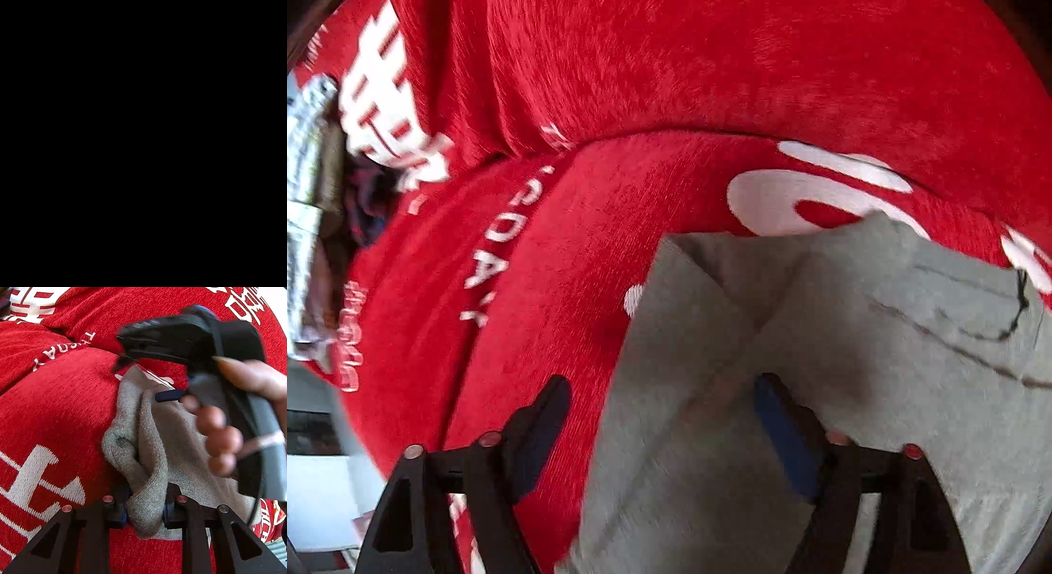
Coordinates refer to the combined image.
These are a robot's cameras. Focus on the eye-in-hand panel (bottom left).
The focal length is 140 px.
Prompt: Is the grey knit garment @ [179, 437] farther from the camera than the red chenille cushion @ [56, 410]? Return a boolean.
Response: True

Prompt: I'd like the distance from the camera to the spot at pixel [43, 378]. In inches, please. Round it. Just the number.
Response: 6

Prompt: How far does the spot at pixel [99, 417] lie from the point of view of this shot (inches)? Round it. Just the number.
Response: 6

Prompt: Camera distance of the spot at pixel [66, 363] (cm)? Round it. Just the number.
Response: 19

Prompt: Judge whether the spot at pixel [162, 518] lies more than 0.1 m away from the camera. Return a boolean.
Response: False

